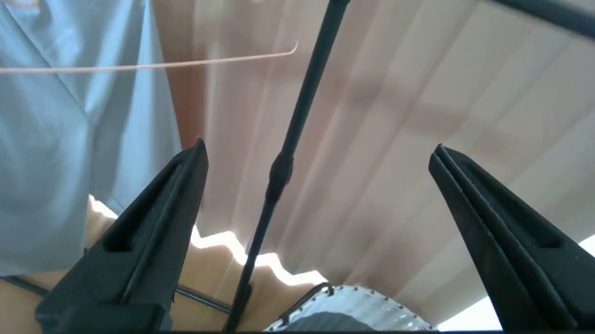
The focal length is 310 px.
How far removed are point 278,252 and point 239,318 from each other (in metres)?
0.31

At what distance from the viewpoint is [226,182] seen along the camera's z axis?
1.04m

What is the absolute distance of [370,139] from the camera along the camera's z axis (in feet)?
2.62

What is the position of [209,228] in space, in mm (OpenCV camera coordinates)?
(-352, 245, 1227)

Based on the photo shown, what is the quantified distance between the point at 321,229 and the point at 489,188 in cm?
99.2

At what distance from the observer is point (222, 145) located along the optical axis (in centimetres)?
93.1

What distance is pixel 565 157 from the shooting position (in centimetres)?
69.5

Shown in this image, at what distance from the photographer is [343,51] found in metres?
0.67

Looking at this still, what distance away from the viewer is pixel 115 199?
771mm

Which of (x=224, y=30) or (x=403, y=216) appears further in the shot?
(x=403, y=216)

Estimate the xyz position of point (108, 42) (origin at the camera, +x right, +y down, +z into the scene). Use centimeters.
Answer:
(-31.8, -21.1, 51.5)

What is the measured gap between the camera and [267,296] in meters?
1.13

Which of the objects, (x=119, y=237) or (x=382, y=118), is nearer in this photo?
(x=119, y=237)

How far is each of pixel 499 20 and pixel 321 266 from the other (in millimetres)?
999

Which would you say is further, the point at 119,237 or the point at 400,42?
the point at 400,42

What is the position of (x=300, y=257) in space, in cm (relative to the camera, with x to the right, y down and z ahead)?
(1.3, 36.7, 124.1)

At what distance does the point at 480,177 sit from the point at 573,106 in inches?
28.11

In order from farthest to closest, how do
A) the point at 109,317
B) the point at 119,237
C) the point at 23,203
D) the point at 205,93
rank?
the point at 205,93 → the point at 23,203 → the point at 119,237 → the point at 109,317

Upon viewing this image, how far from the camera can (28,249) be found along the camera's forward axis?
0.69 meters

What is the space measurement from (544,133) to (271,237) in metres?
0.90

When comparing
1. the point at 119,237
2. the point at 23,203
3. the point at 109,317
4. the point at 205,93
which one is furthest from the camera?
the point at 205,93

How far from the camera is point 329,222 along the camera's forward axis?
3.441 ft

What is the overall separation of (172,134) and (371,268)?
2.834 ft
